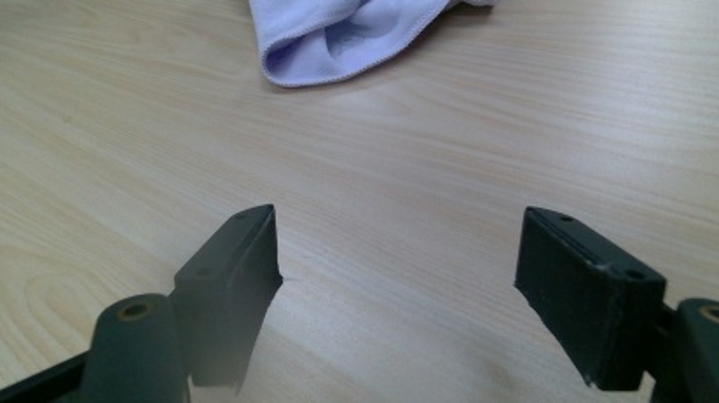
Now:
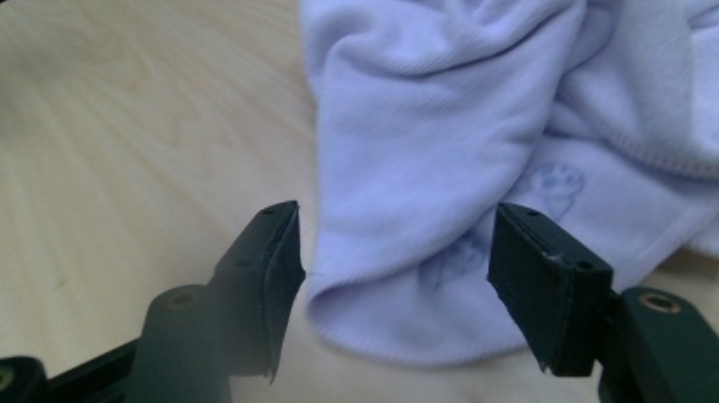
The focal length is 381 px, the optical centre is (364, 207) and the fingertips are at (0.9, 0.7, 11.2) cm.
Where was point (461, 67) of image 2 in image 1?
out of view
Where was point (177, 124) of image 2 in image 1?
[134, 33]
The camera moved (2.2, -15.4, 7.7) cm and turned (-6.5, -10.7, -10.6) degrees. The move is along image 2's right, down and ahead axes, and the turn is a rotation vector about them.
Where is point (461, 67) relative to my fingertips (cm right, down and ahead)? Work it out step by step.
In image 1: out of view, so can't triangulate
Depth by eye ≈ 16.3 cm
Right of the camera = (x - centre x) × depth / focal length = (461 - 364) × 16.3 / 381 = 4.1 cm
Down from the camera = (y - centre y) × depth / focal length = (67 - 207) × 16.3 / 381 = -6.0 cm
Offset = (right, down, depth) - fingertips = (4.1, -6.0, 16.3) - (0.9, 0.7, 11.2) = (3.2, -6.7, 5.1) cm
Would closing now pinch that exact spot? no
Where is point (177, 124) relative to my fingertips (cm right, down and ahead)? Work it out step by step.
In image 1: (134, 33)
Lens distortion: small
Without the rotation = (134, 33) rotated by (6.5, 10.7, 10.6) degrees = (249, -38)
Parallax in y = -38 - 124 = -162 px
Pixels from centre = -38 - 207 = -245 px
Depth = (focal length × move down - pixels from centre × move ahead) / parallax = (381 × (-15.4) - (-245) × 7.7) / (-162) = (-5867.4 - (-1886.5)) / (-162) = -3980.9 / (-162) = 24.6 cm
Right of the camera = (x - centre x) × depth / focal length = (177 - 364) × 24.6 / 381 = -12.1 cm
Down from the camera = (y - centre y) × depth / focal length = (124 - 207) × 24.6 / 381 = -5.4 cm
Offset = (right, down, depth) - fingertips = (-12.1, -5.4, 24.6) - (0.9, 0.7, 11.2) = (-13.0, -6.1, 13.4) cm
Would closing now pinch that exact spot? no
